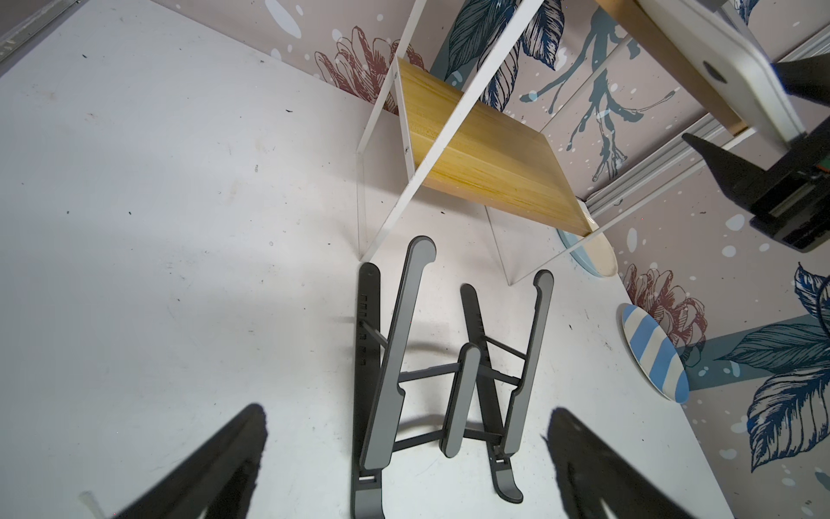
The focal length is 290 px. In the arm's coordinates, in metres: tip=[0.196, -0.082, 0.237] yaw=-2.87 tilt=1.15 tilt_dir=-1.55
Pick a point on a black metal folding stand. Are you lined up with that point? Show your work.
Black metal folding stand: pixel (378, 393)
Spot straight below the gripper: (287, 454)
Gap right in the image: about 0.058 m
Gap up in the image: about 0.042 m
Image right, in the arm's axes = (cos(yaw), sin(yaw)) = (cos(-2.87), sin(-2.87)) = (-0.963, -0.268)
Image up, in the arm's axes = (-sin(yaw), cos(yaw)) = (0.268, -0.963)
Move = gap right * image right + gap up * image up = 0.058 * (-0.963, -0.268) + 0.042 * (0.268, -0.963) = (-0.045, -0.056) m
New position = tip + move = (0.196, -0.082) + (-0.045, -0.056) = (0.151, -0.138) m
Distance to move = sqrt((-0.045)^2 + (-0.056)^2) = 0.072 m
Lined up (within 0.02 m)? 0.072 >= 0.02, so no
